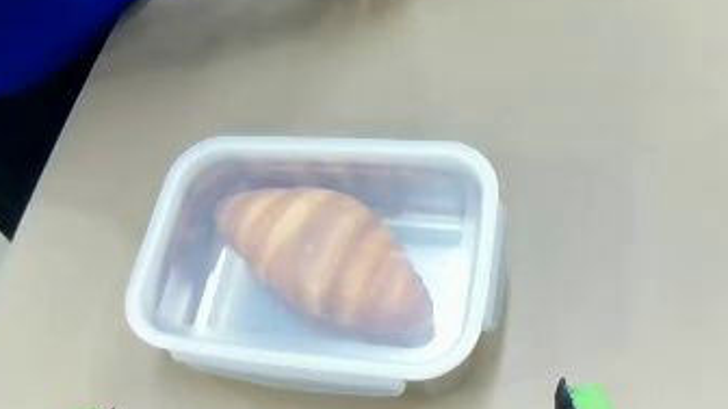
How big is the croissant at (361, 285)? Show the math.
Actual size ≈ 12.9 cm
Opposite edges: (253, 191), (424, 339)
Apparent size = √((424 − 253)² + (339 − 191)²) = 226 px
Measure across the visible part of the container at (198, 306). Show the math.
Actual size ≈ 19.4 cm
Opposite edges: (138, 258), (500, 272)
Apparent size = √((500 − 138)² + (272 − 258)²) = 362 px
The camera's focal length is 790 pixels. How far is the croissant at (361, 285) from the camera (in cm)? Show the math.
Distance from the camera = focal length × actual size ÷ apparent size = 790 × 12.9 ÷ 226 = 45.1 cm
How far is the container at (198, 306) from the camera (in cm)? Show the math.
Distance from the camera = focal length × actual size ÷ apparent size = 790 × 19.4 ÷ 362 = 42.3 cm
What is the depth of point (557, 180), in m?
0.46
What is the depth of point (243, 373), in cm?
41.3
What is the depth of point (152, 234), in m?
0.43
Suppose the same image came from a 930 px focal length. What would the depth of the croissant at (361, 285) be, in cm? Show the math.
Distance from the camera = focal length × actual size ÷ apparent size = 930 × 12.9 ÷ 226 = 53.1 cm
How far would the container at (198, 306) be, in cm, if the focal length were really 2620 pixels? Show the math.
Distance from the camera = focal length × actual size ÷ apparent size = 2620 × 19.4 ÷ 362 = 140.4 cm
